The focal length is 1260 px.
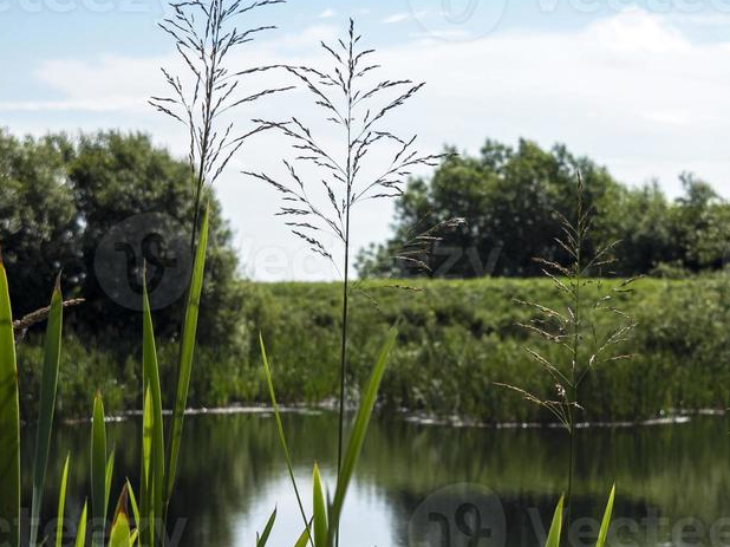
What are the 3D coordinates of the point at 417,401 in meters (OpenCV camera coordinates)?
(0.52, 1.25, 12.35)

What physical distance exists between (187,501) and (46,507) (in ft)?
4.02

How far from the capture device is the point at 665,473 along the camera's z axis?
8.44 meters

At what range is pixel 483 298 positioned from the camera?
16.2 m

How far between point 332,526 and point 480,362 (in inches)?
444

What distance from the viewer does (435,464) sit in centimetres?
905

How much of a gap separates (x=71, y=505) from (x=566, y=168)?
736 inches

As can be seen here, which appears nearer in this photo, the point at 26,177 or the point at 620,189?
the point at 26,177

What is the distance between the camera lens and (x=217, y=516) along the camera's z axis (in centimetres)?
703

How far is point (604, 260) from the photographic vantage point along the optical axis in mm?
1737

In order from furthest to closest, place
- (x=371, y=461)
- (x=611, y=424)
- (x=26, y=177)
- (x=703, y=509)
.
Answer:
1. (x=26, y=177)
2. (x=611, y=424)
3. (x=371, y=461)
4. (x=703, y=509)

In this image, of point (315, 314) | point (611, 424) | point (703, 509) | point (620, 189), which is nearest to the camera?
point (703, 509)

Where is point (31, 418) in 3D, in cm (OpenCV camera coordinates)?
(-266, 117, 1027)

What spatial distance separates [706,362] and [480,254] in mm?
9557

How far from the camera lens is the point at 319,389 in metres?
12.3

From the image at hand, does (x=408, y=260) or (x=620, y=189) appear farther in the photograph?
(x=620, y=189)

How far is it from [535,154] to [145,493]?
938 inches

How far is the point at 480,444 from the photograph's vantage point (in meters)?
10.1

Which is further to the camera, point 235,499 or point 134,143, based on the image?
point 134,143

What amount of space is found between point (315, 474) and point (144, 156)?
45.9 ft

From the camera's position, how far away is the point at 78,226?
14124 mm

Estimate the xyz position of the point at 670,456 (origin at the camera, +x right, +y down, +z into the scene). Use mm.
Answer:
(2243, 1346, 9135)

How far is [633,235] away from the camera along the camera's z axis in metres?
20.1
